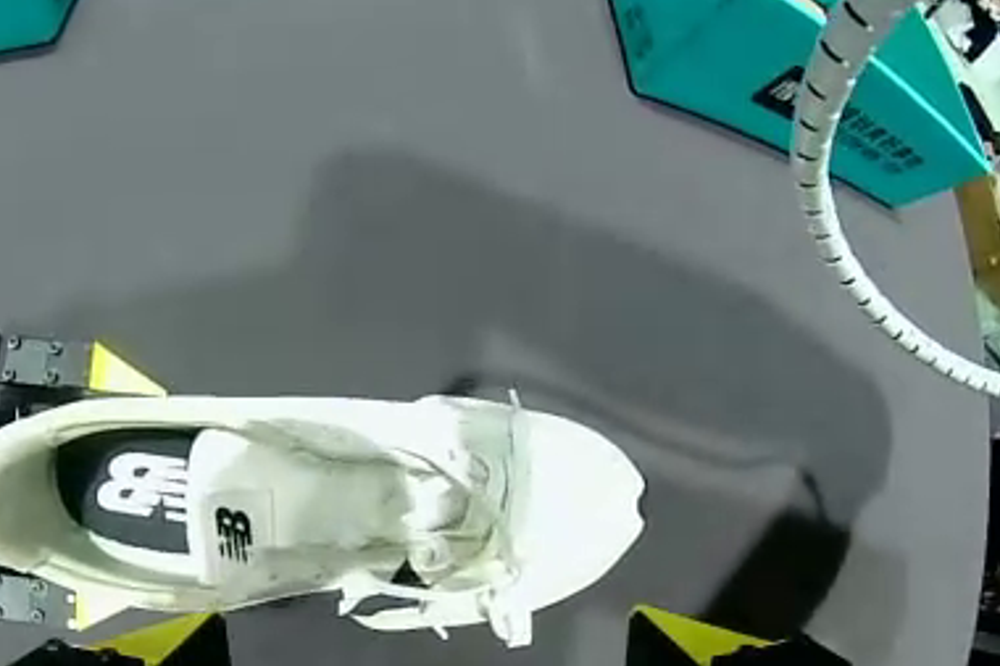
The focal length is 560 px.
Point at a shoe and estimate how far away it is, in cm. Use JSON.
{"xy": [314, 509], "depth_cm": 19.0}
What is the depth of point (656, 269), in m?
0.324
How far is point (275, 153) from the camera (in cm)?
27.3
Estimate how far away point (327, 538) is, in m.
0.192
